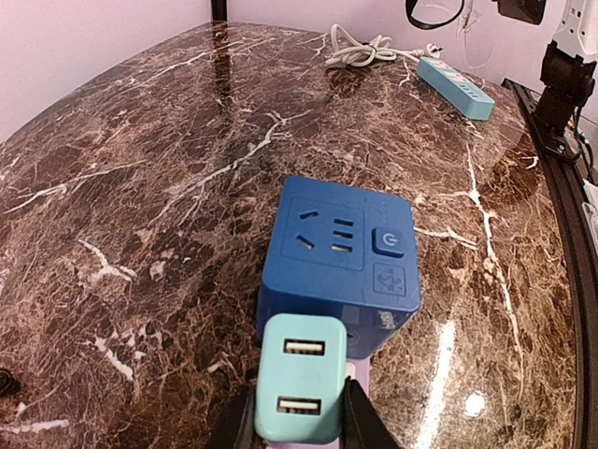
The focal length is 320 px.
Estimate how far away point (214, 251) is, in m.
0.227
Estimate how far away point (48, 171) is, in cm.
27.9
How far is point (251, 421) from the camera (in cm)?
7.8
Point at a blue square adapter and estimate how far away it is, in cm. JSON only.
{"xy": [341, 259], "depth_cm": 11.7}
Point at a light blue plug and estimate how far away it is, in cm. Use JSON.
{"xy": [304, 348], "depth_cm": 9.1}
